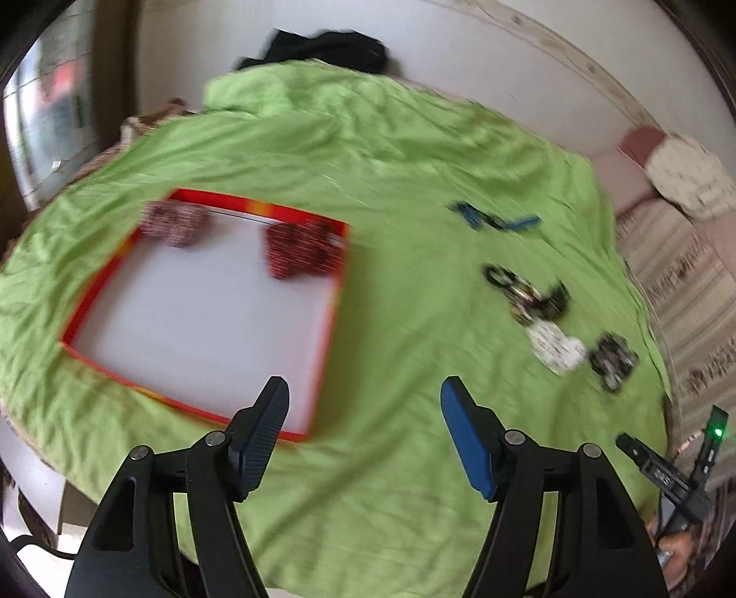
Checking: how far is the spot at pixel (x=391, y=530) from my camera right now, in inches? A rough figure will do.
7

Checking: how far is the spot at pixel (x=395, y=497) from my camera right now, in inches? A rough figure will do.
8

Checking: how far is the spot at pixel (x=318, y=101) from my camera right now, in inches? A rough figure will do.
20

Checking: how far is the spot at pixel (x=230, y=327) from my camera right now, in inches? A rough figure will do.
10

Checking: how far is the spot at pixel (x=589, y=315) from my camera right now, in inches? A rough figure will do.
16

